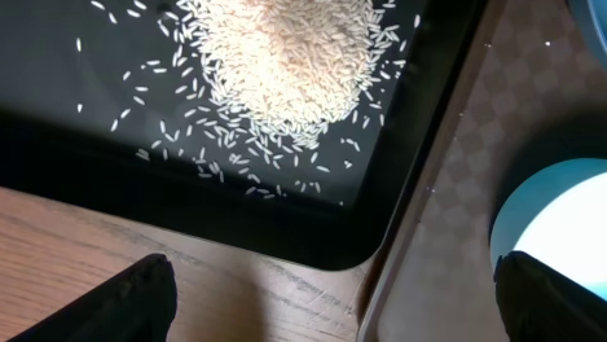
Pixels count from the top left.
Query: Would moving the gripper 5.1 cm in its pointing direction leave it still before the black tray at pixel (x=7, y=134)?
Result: Yes
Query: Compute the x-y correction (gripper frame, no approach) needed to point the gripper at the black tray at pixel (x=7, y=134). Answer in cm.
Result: 16.9 cm to the left; 2.7 cm down
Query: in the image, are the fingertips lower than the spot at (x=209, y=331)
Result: No
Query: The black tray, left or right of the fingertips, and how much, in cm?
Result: 16.9 cm to the left
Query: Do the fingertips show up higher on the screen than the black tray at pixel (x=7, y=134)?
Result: No
